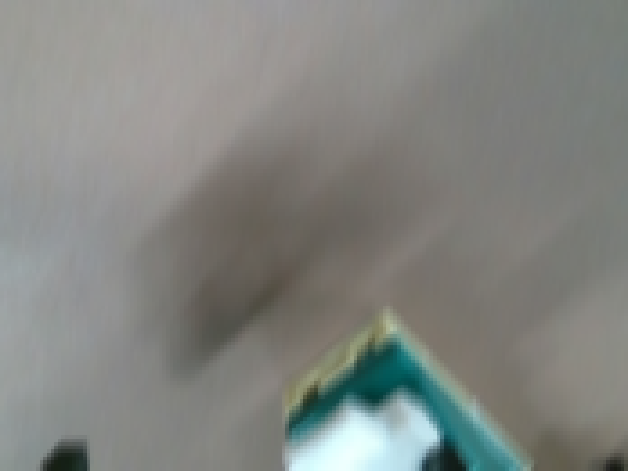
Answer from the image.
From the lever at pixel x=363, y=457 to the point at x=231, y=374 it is 5.7 cm.
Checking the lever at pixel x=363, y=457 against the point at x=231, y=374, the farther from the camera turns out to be the point at x=231, y=374.
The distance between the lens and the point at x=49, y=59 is 15.0 cm.
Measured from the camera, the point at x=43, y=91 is 15.3 cm away.
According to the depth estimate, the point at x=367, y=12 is 15.2 cm from the camera.
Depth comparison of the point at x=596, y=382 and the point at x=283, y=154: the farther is the point at x=596, y=382.
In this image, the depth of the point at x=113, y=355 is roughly 17.9 cm.
